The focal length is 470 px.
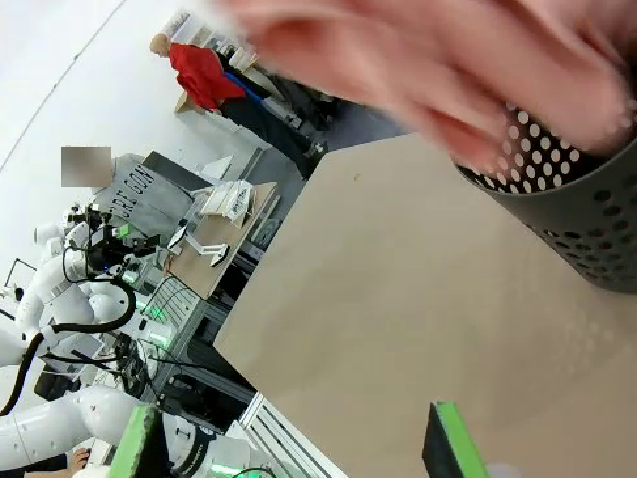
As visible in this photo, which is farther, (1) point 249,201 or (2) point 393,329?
(1) point 249,201

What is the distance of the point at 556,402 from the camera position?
15.70 inches

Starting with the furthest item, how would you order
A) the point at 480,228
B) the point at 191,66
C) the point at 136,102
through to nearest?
the point at 136,102
the point at 191,66
the point at 480,228

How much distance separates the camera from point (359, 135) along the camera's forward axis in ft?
12.229

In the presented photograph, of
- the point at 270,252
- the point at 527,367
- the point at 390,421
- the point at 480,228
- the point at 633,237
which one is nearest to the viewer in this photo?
the point at 633,237

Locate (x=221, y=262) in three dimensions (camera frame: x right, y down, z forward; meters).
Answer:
(-0.435, 0.104, 2.089)

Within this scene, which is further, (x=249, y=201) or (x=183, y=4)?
(x=183, y=4)

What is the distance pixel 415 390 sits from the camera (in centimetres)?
55.7

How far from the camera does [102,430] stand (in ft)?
2.624

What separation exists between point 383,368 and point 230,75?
375.2 cm

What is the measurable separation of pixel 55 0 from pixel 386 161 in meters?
4.360

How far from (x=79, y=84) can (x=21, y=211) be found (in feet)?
4.353

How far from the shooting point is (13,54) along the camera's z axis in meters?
3.557

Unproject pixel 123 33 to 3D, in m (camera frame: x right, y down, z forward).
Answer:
(-1.861, -2.056, 4.060)

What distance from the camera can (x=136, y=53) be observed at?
416.4 cm

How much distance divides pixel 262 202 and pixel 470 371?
5.601 feet

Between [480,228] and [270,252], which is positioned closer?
[480,228]

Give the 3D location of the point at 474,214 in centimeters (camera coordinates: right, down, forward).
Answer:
(22.6, -3.8, 66.1)

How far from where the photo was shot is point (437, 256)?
673mm

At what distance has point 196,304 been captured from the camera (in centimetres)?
205.6

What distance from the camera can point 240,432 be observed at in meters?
1.093

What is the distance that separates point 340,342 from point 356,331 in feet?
0.113

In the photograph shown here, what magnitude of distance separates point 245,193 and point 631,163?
2.128 metres
